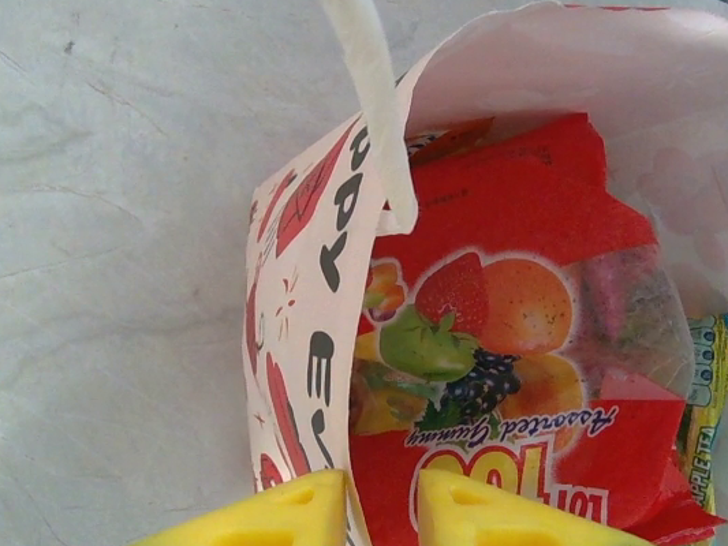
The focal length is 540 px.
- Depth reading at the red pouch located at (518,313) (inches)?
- approximately 6.9in
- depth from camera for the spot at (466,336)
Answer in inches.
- approximately 7.1in
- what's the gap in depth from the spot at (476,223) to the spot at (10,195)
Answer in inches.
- approximately 4.4in
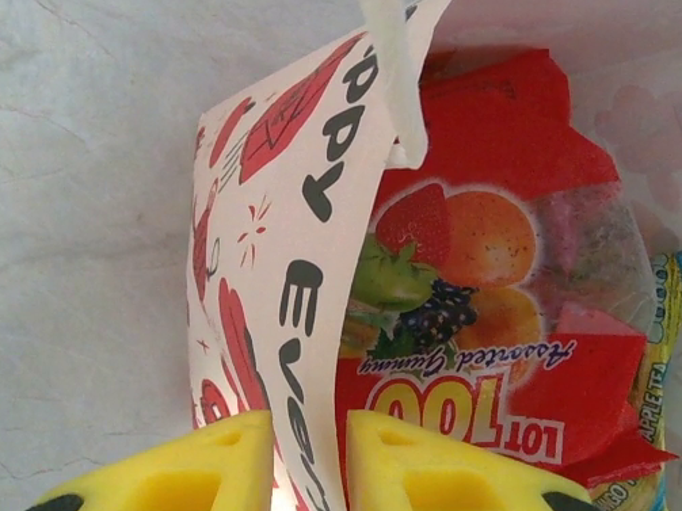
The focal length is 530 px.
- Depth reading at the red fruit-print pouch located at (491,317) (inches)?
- approximately 7.2in
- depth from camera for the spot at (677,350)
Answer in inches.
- approximately 9.0in
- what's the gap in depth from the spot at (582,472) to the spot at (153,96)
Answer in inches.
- approximately 5.6in
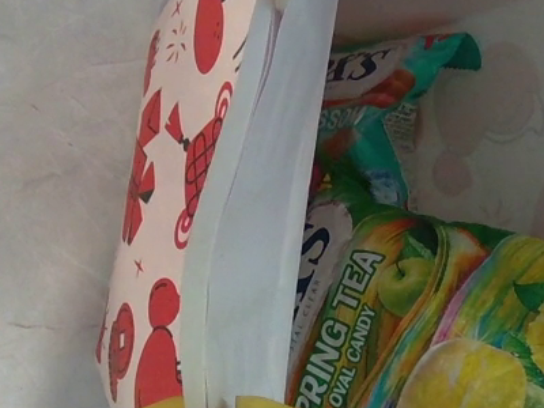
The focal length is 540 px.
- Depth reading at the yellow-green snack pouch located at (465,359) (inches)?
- approximately 6.4in
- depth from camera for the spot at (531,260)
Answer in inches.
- approximately 6.9in
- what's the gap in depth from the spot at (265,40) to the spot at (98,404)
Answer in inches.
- approximately 8.4in
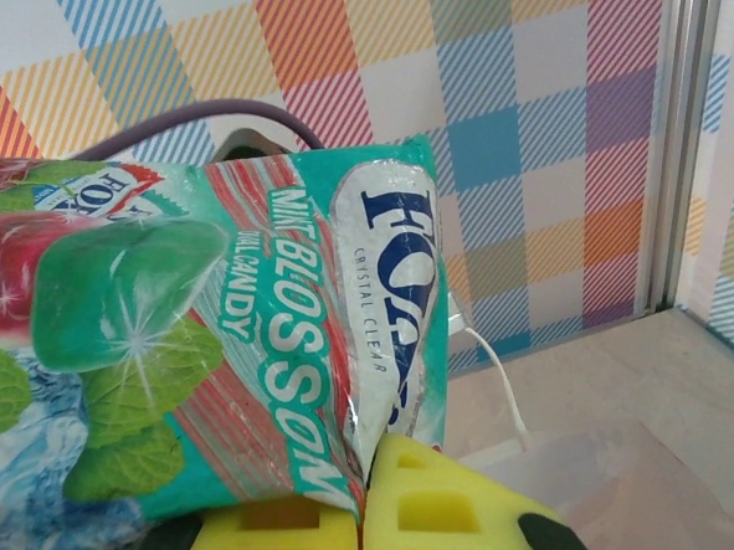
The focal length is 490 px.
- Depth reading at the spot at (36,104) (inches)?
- approximately 18.8in
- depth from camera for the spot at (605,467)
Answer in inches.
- approximately 21.2in
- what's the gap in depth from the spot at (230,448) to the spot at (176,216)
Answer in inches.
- approximately 1.0in
